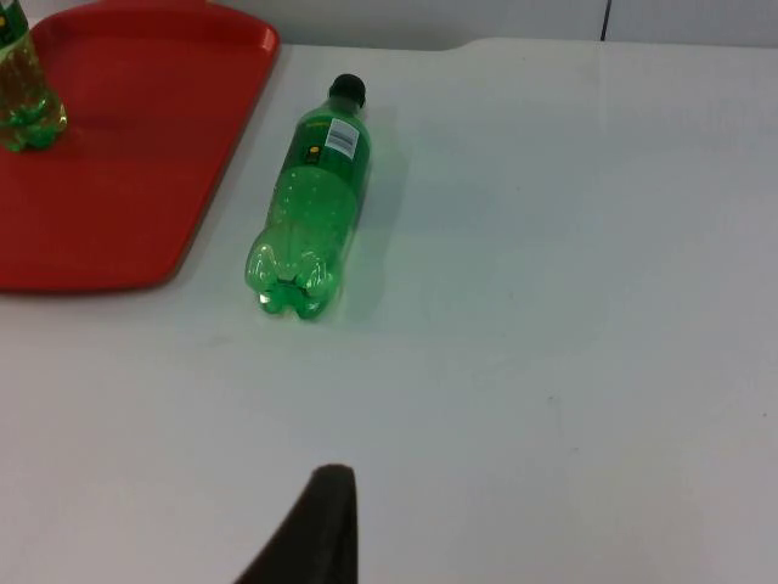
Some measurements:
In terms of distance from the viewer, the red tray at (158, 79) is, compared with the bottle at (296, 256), farther.
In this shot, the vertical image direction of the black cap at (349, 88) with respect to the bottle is up.
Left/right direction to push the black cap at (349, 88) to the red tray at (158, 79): left.
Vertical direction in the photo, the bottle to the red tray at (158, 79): up.
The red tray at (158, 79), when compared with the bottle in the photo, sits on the left.
